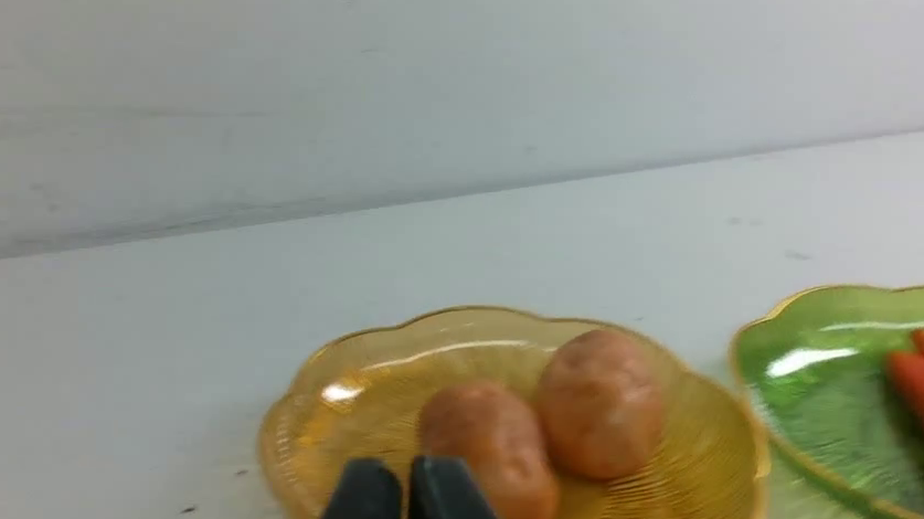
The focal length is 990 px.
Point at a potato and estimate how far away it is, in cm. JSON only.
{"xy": [479, 425], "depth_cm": 45.0}
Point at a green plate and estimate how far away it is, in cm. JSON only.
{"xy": [807, 353], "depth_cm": 59.0}
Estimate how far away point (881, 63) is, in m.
0.93
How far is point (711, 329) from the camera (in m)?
0.67
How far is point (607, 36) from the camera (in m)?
0.83
